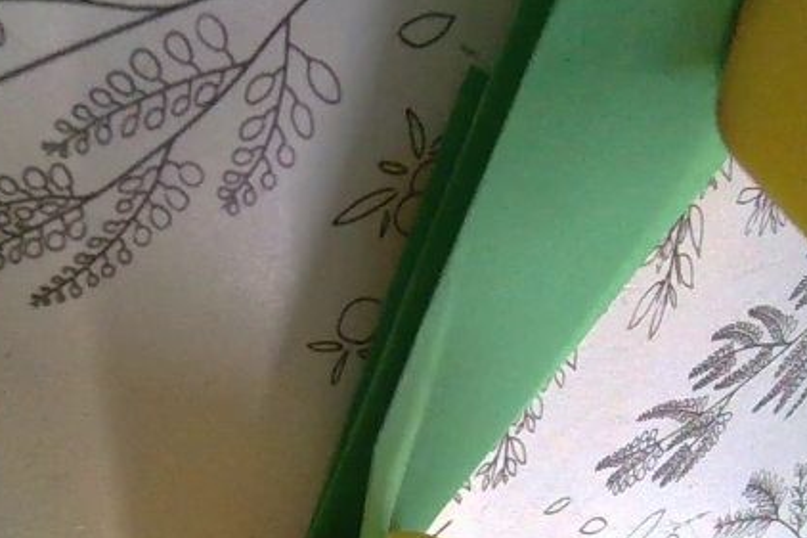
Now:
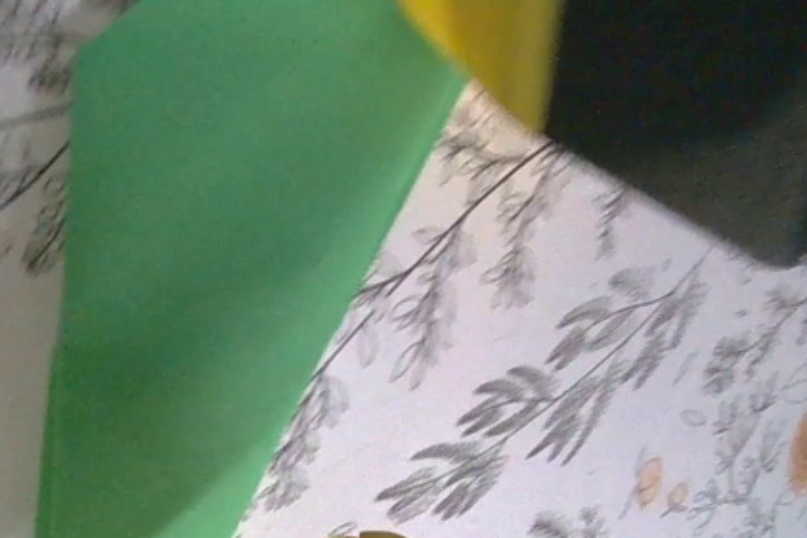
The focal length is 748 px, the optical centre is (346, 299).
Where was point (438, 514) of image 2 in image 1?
[656, 480]
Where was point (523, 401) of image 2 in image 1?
[758, 346]
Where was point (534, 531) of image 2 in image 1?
[747, 492]
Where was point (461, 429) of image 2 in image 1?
[693, 382]
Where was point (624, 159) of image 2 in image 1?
moved
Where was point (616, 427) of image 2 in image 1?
out of view
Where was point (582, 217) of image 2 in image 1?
out of view
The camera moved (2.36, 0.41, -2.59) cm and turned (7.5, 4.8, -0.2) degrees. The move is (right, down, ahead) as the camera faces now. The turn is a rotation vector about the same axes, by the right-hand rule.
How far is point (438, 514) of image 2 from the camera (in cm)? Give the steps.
Same point in image 1: (656, 480)
Lens distortion: small
Without the rotation = (656, 480) rotated by (-7.5, -4.8, 0.2) degrees = (595, 581)
Disparity in x = 595 - 438 = 157 px
Pixels from centre = 595 - 346 = 249 px
Depth = (focal length × move right - pixels from centre × move ahead) / disparity = (748 × 2.36 - 249 × (-2.59)) / 157 = (1765.28 - (-644.91)) / 157 = 2410.19 / 157 = 15.4 cm
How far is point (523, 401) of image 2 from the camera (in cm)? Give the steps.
Same point in image 1: (758, 346)
Lens distortion: small
Without the rotation = (758, 346) rotated by (-7.5, -4.8, 0.2) degrees = (685, 443)
Disparity in x = 685 - 523 = 162 px
Pixels from centre = 685 - 346 = 339 px
Depth = (focal length × move right - pixels from centre × move ahead) / disparity = (748 × 2.36 - 339 × (-2.59)) / 162 = (1765.28 - (-878.01)) / 162 = 2643.29 / 162 = 16.3 cm
